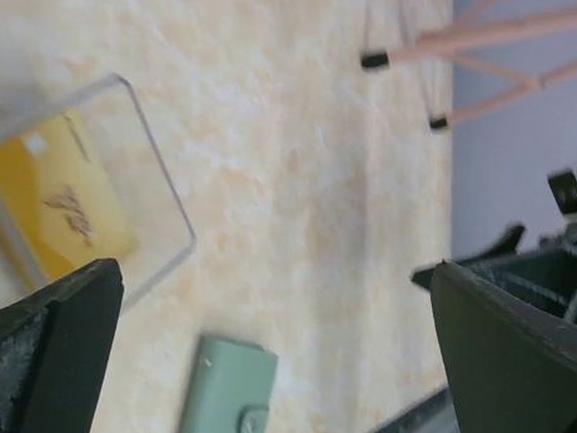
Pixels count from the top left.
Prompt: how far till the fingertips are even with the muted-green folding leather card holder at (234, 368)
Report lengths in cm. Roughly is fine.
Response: 8 cm

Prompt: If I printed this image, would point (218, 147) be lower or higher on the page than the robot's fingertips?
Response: Higher

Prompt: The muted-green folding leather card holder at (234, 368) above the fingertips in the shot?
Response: No

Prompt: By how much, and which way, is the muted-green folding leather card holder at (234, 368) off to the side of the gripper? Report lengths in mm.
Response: Left: 26 mm

